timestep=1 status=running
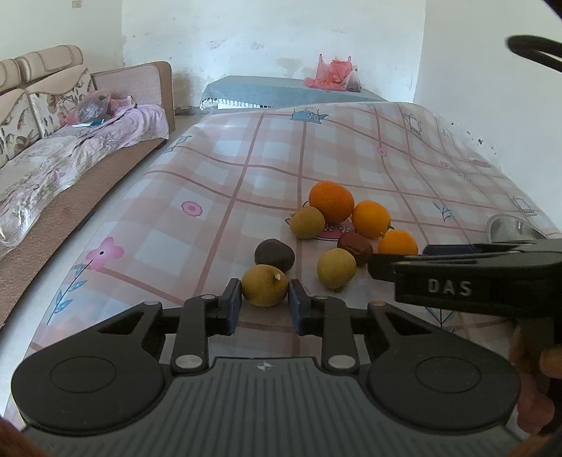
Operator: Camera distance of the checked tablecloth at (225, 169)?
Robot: 29.9 cm.
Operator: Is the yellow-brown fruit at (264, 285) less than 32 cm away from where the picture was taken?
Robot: Yes.
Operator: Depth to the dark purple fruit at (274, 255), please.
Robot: 18.4 cm.
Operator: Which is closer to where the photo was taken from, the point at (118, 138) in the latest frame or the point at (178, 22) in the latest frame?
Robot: The point at (118, 138) in the latest frame.
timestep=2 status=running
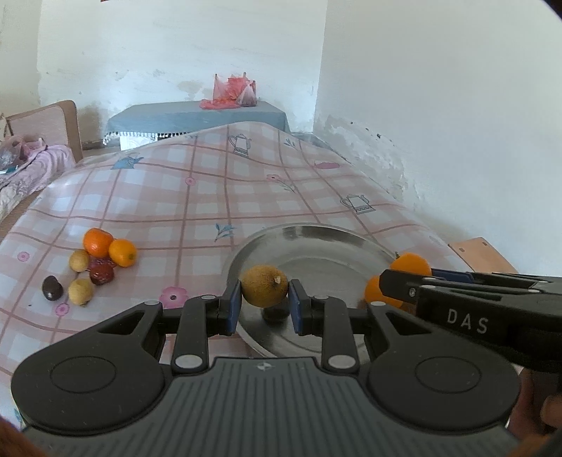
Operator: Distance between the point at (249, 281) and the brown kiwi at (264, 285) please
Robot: 0.9 cm.
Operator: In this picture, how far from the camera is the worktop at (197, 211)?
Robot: 38.0 cm.
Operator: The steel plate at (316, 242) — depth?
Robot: 31.8 cm.
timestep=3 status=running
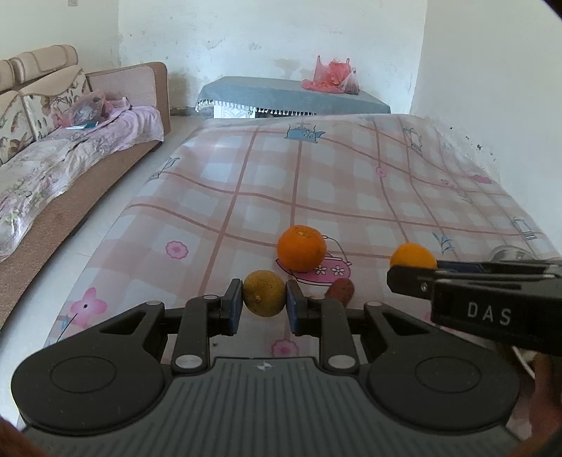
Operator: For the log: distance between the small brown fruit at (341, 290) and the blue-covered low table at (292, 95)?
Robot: 157.5 cm.
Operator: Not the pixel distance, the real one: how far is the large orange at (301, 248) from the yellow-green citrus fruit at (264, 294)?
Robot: 8.0 cm.
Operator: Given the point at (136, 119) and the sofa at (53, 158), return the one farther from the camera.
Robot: The point at (136, 119).
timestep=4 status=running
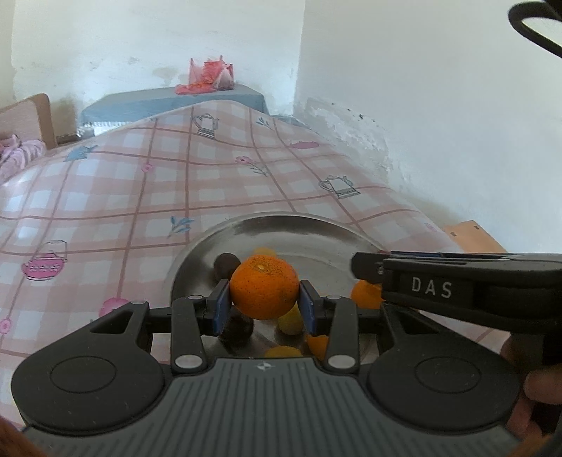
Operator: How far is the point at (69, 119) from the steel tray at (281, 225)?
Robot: 259.9 cm.
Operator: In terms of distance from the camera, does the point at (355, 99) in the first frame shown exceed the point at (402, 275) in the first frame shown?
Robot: Yes.
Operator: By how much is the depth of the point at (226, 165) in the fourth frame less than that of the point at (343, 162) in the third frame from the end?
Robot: 17.1 cm.
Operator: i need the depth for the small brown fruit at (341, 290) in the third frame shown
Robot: 18.6 cm.
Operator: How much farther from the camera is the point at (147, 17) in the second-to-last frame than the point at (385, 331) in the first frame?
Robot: 159.5 cm.
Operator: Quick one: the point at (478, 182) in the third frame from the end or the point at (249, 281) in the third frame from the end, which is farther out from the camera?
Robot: The point at (478, 182) in the third frame from the end.
